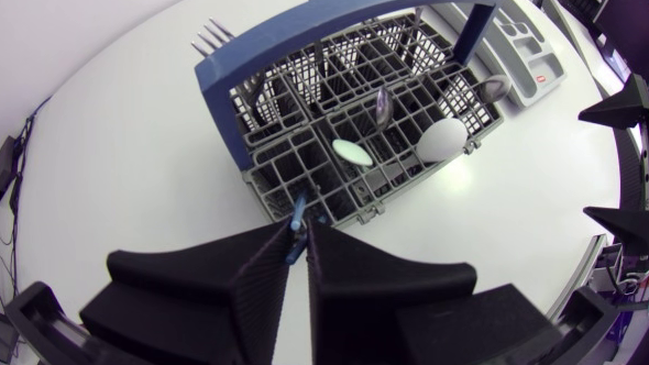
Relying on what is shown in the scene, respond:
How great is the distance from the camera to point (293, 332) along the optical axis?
24.3 cm

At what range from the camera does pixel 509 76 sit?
29.4cm

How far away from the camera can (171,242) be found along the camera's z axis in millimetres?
261

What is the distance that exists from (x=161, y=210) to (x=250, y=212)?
0.406 feet

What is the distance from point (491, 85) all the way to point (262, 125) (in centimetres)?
19.8

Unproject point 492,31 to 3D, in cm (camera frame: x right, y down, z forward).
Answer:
(33.0, -27.7, 33.1)

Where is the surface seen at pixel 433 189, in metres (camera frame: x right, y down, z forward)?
(0.135, 0.011, 0.286)

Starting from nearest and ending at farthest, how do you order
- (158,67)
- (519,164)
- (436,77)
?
(436,77) < (519,164) < (158,67)

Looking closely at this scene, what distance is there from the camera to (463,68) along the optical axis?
0.19m

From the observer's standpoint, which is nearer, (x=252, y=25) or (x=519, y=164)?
(x=519, y=164)

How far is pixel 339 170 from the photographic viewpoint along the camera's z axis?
163mm

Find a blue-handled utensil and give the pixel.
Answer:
(298,211)

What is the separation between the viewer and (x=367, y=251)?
0.07 meters

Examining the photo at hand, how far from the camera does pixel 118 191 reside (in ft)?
0.89

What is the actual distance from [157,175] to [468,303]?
0.35 m

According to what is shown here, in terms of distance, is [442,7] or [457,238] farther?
[442,7]

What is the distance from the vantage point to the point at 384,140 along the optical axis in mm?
167

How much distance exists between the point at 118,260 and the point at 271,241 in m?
0.05
